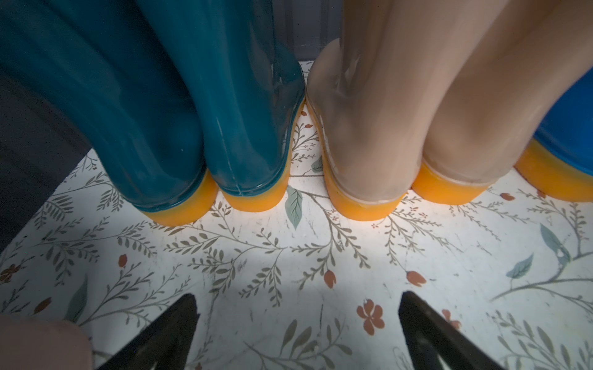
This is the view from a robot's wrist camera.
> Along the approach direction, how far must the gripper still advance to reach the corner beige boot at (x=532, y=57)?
4.3 cm.
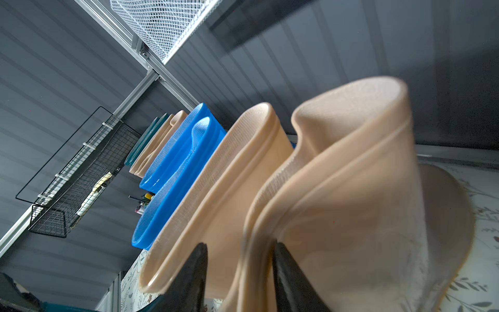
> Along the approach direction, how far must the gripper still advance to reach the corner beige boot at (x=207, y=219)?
3.4 cm.
